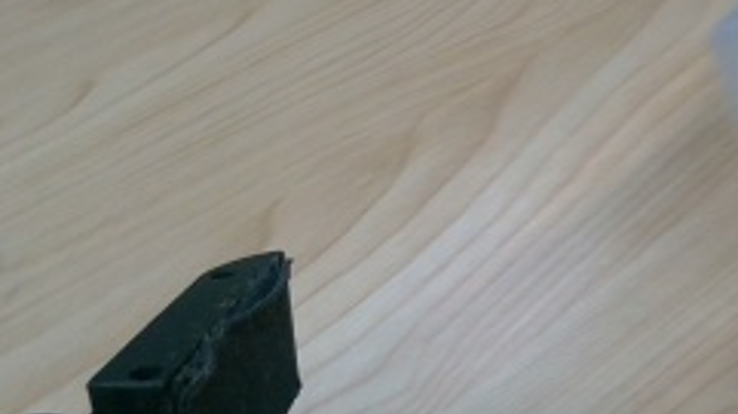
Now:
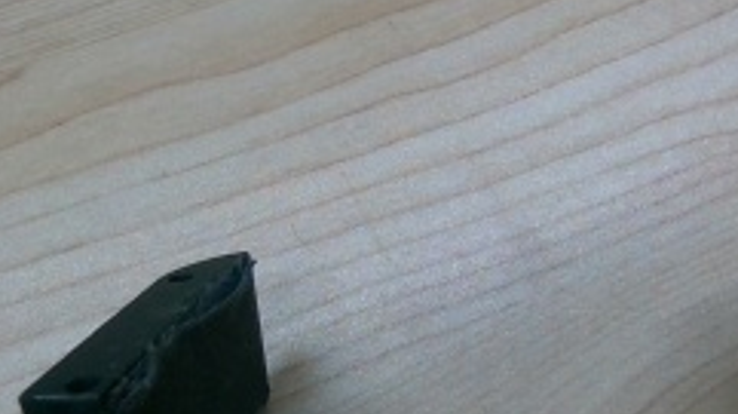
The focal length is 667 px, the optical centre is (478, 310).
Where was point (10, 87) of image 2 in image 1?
out of view
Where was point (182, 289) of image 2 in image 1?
on the gripper
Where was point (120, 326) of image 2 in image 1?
on the gripper
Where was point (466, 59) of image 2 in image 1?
hidden
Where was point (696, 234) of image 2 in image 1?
out of view
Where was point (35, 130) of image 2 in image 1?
out of view
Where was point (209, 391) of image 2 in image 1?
on the gripper
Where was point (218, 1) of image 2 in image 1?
out of view
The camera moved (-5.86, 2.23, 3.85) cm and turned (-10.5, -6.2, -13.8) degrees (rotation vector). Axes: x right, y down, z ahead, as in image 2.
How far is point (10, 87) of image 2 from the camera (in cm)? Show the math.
In image 1: out of view, so can't triangulate
Depth ≈ 12.4 cm
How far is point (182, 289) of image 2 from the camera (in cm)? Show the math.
In image 1: it moves with the camera, so can't triangulate
Depth ≈ 8.1 cm
